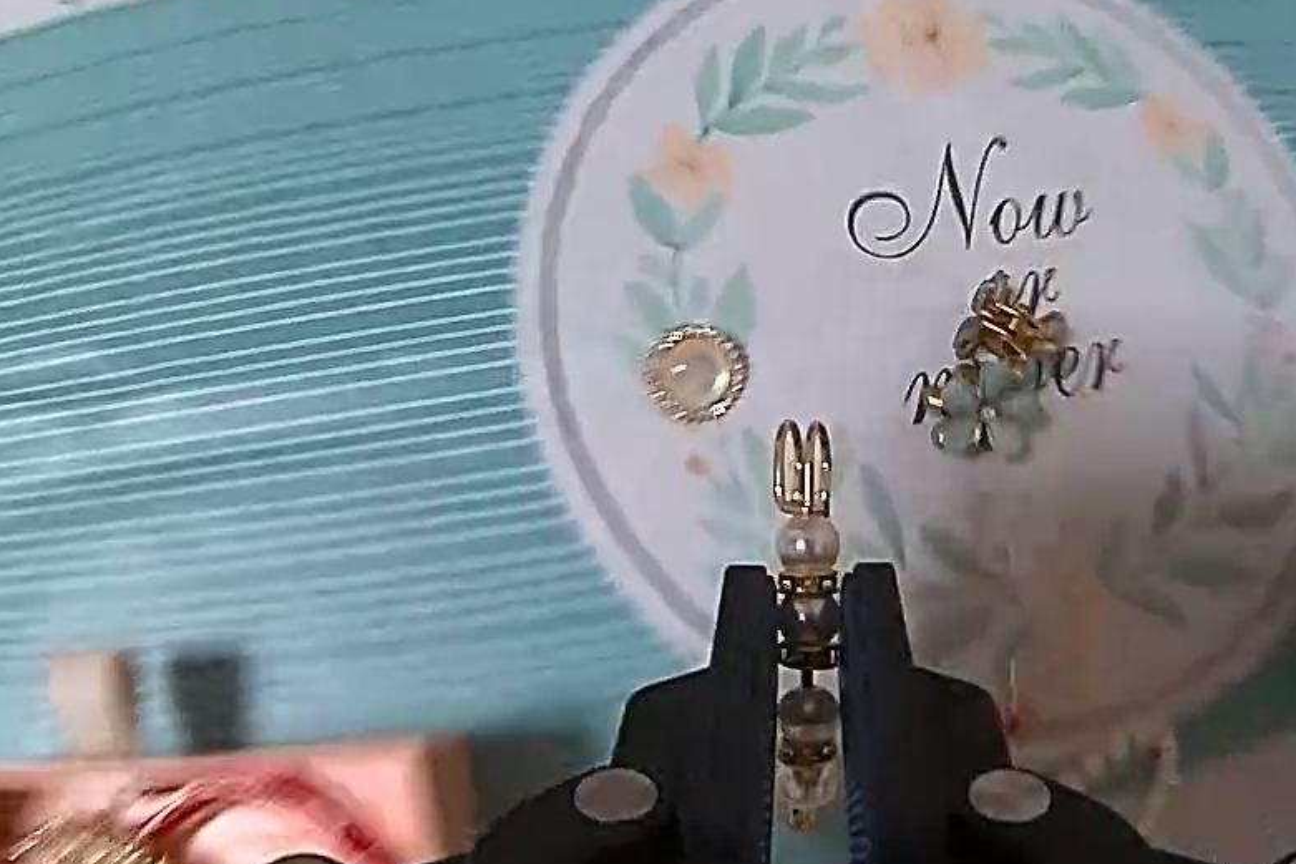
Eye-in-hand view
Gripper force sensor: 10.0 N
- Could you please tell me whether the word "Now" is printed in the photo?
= Yes, it is.
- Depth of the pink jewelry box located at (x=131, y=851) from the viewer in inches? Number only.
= 5.8
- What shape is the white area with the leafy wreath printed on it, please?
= Round
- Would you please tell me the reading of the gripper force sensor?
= 10.0 N
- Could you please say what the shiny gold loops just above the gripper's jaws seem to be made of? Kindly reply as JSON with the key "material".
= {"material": "metal"}
